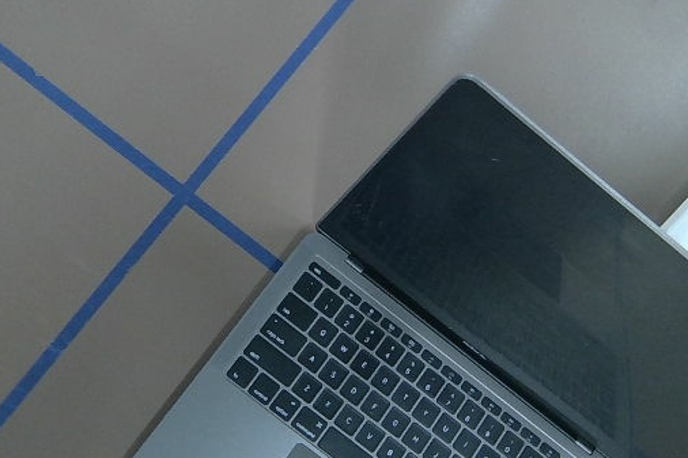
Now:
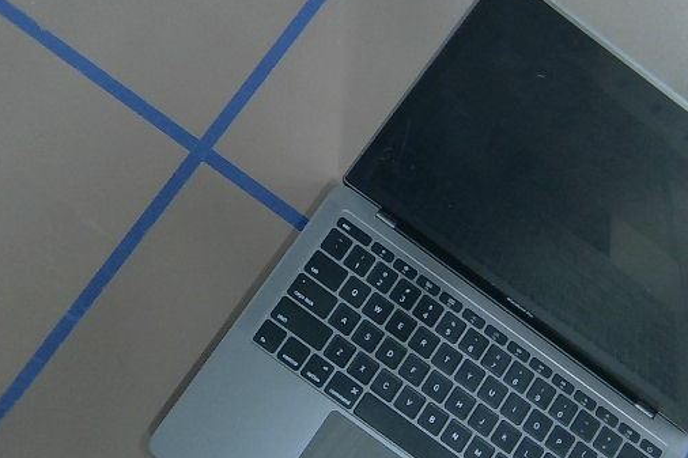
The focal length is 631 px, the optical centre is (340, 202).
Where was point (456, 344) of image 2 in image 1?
[414, 383]
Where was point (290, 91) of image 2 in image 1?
[269, 142]
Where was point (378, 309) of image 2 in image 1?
[344, 348]
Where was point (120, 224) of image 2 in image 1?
[104, 262]
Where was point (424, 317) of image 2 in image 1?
[386, 357]
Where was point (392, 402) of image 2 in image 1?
[353, 436]
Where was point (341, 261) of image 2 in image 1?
[312, 303]
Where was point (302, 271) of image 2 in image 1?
[275, 311]
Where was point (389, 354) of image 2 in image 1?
[353, 390]
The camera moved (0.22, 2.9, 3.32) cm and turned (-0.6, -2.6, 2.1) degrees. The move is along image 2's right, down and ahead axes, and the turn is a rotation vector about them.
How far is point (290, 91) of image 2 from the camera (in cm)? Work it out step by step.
Same point in image 1: (269, 142)
Lens distortion: small
Without the rotation = (269, 142) rotated by (0.6, 2.6, -2.1) degrees = (296, 138)
Disparity in y = 138 - 91 = 47 px
Pixels from centre = 138 - 202 = -64 px
Depth = (focal length · move down - pixels from centre · move ahead) / disparity = (631 · 2.9 - (-64) · 3.32) / 47 = (1829.9 - (-212.48)) / 47 = 2042.38 / 47 = 43.5 cm
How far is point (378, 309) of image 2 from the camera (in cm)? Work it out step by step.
Same point in image 1: (344, 348)
Lens distortion: small
Without the rotation = (344, 348) rotated by (0.6, 2.6, -2.1) degrees = (378, 341)
Disparity in y = 341 - 309 = 32 px
Pixels from centre = 341 - 202 = 139 px
Depth = (focal length · move down - pixels from centre · move ahead) / disparity = (631 · 2.9 - 139 · 3.32) / 32 = (1829.9 - 461.48) / 32 = 1368.42 / 32 = 42.8 cm
